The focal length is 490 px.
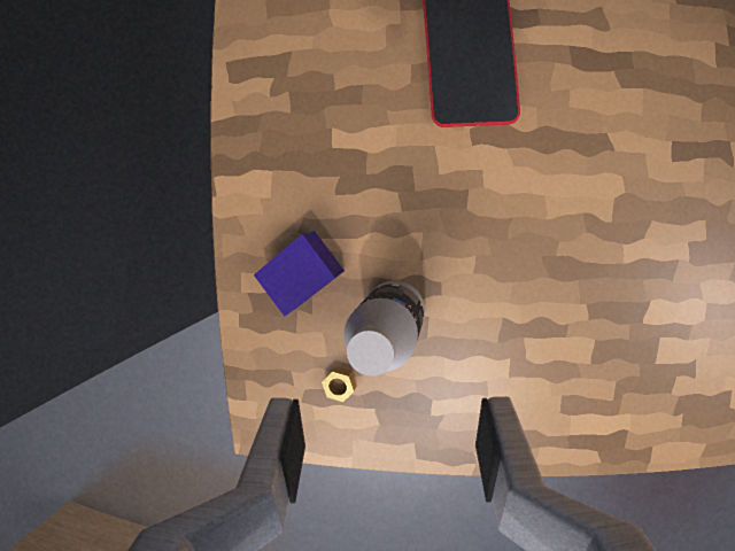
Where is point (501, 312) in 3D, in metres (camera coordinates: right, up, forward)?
(0.112, -0.031, 0.396)

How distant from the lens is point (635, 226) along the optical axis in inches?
14.21

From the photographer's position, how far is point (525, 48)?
354 millimetres

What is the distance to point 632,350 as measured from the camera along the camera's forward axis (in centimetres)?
37.8

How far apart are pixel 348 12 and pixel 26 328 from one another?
57.0cm

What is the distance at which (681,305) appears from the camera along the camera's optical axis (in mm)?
363

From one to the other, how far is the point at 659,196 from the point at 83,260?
0.760m

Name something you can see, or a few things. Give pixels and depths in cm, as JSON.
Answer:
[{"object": "block", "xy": [299, 272], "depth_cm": 38.8}, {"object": "bottle", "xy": [384, 328], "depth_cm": 31.0}, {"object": "phone", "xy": [471, 62], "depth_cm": 35.7}, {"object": "nut", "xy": [333, 389], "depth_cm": 42.9}]

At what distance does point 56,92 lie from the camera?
580 millimetres

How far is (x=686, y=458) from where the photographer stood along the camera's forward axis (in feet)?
1.254

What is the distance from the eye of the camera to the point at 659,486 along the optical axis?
1287mm

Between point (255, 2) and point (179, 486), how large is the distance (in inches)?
68.42

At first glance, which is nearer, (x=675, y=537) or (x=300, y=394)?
(x=300, y=394)

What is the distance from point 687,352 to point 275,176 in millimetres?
401

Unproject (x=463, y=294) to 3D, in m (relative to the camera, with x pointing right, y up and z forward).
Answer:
(0.080, -0.016, 0.399)

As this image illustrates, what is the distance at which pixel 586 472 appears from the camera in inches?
15.91

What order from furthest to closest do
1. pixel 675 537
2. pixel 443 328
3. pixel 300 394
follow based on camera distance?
1. pixel 675 537
2. pixel 300 394
3. pixel 443 328
